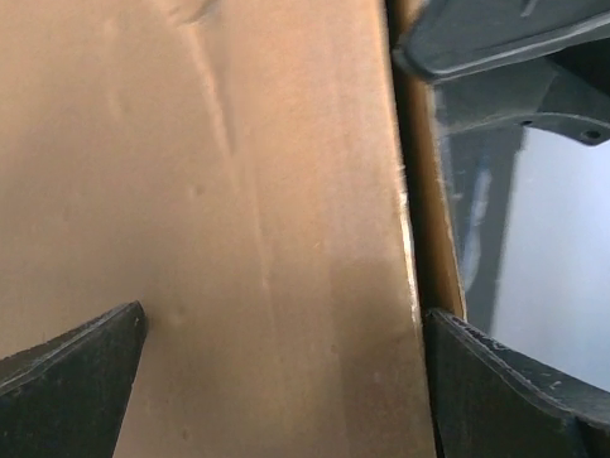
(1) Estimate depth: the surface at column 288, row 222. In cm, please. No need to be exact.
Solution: 14
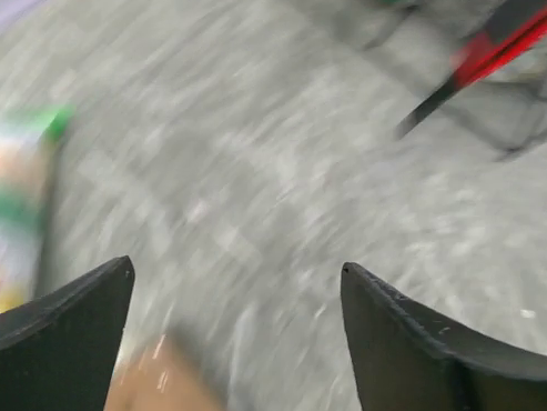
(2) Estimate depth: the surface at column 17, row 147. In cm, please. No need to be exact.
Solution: 36
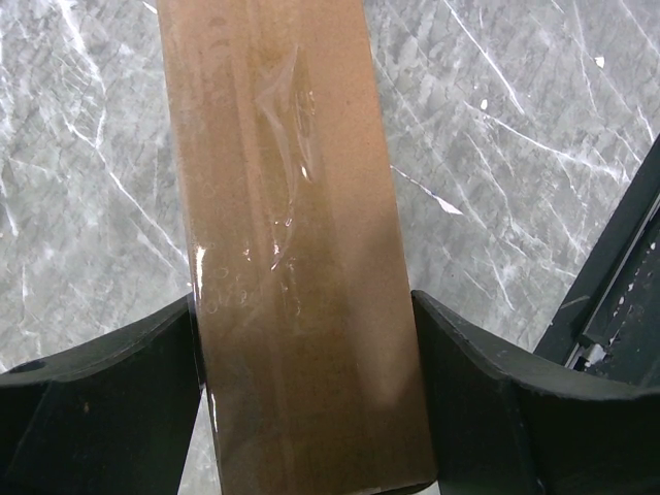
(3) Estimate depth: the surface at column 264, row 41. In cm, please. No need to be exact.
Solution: 12
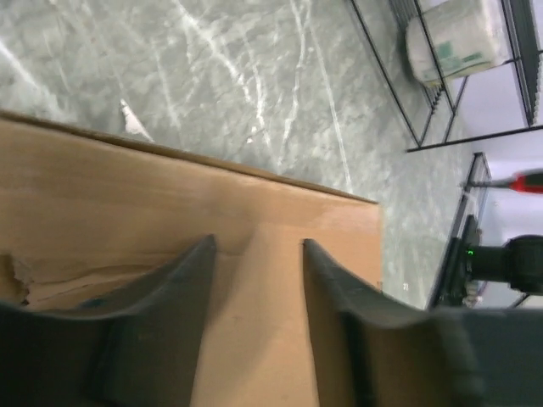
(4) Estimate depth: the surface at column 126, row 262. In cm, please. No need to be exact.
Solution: 13
